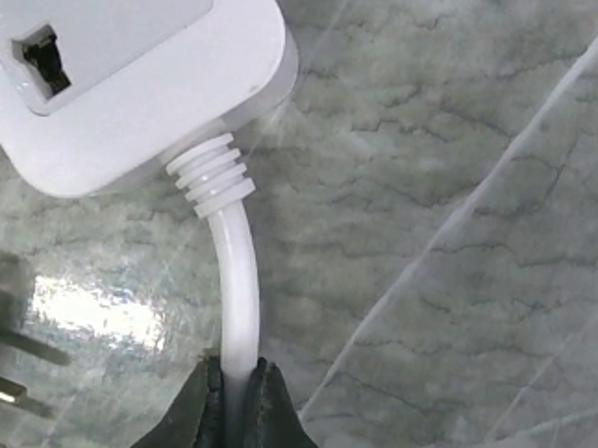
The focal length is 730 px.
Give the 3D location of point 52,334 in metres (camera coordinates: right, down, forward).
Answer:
(-0.052, 0.023, 0.149)

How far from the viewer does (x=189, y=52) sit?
112 millimetres

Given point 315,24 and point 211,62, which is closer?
point 211,62

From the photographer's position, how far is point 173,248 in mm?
147

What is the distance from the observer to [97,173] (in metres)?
0.12

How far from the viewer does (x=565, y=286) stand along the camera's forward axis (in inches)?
5.70

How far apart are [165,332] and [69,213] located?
0.03 metres

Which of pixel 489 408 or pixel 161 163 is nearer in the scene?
pixel 161 163

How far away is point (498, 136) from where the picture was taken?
0.14m

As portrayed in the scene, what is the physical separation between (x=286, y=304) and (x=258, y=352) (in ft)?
0.04

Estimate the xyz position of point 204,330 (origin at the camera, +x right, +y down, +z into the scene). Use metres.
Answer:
(-0.019, 0.022, 0.148)

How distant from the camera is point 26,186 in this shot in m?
0.15

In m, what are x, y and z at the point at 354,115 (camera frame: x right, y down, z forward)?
(0.010, -0.020, 0.143)

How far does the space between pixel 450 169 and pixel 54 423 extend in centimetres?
9.8

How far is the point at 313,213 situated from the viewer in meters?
0.14

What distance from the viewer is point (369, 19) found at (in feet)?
0.46

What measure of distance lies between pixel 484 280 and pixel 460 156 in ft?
0.08

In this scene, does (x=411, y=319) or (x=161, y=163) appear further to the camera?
(x=411, y=319)

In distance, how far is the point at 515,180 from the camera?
0.14 metres
